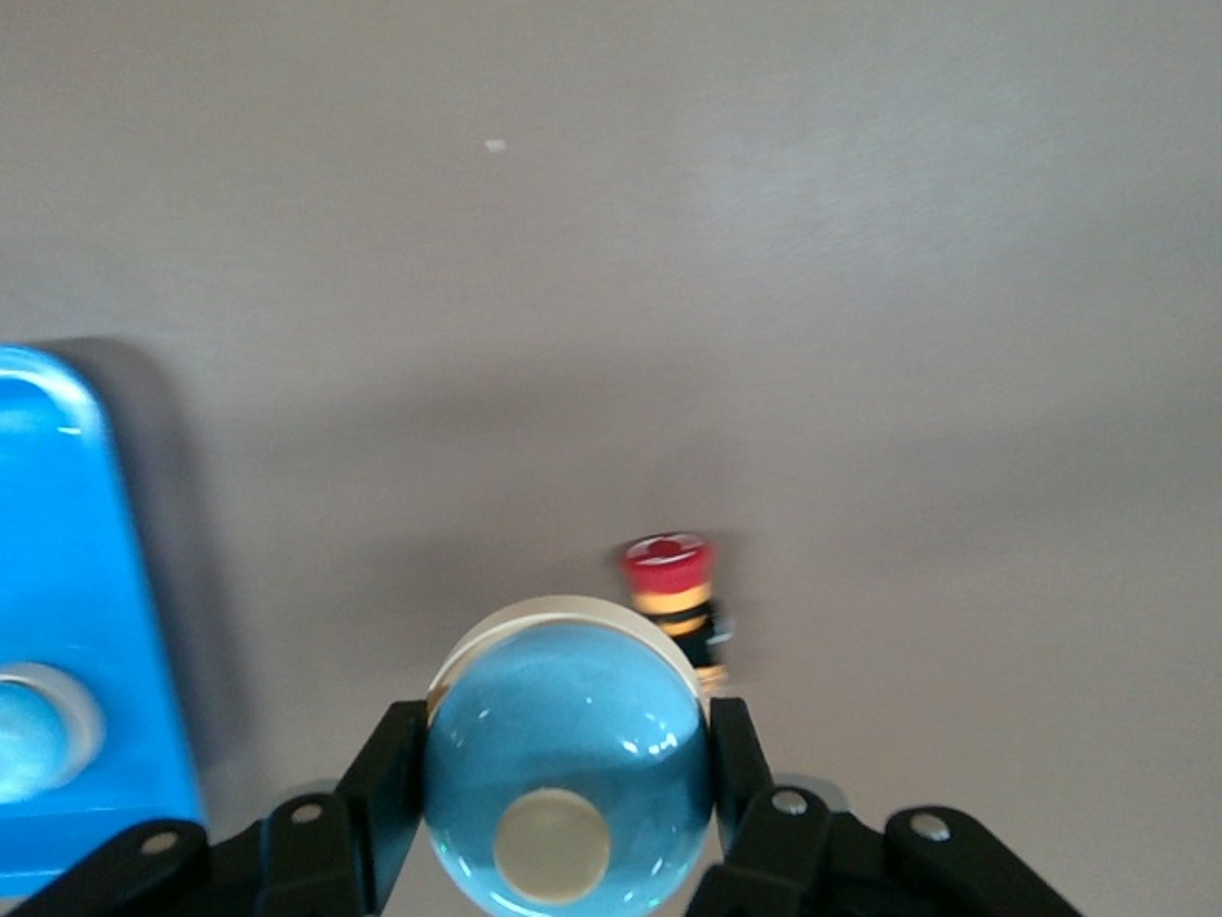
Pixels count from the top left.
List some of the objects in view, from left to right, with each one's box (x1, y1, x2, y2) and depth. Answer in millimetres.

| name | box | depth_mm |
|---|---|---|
| blue plastic tray | [0, 346, 202, 898] | 353 |
| red and black figurine | [621, 531, 726, 692] | 310 |

